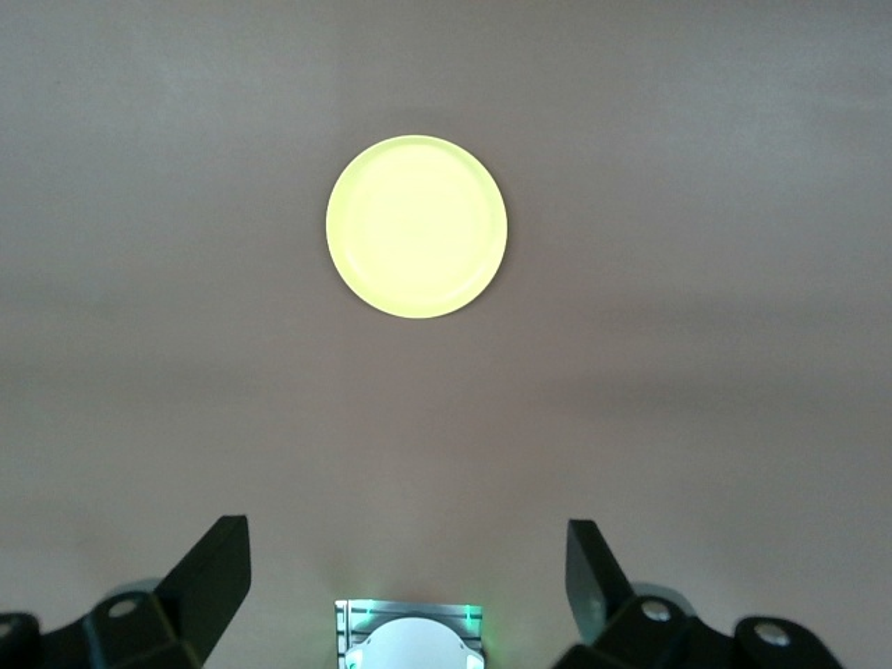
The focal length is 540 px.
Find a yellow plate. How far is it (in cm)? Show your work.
Pixel: (416, 222)
Opposite edges: (416, 135), (416, 317)
Apparent size = 317 - 135 = 182 px
Real size ~ 18.5 cm
Depth = focal length * real size / apparent size = 540 * 18.5 / 182 = 54.9 cm
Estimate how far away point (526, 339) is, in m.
0.601
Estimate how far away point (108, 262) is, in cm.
58.4
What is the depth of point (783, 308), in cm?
58.4
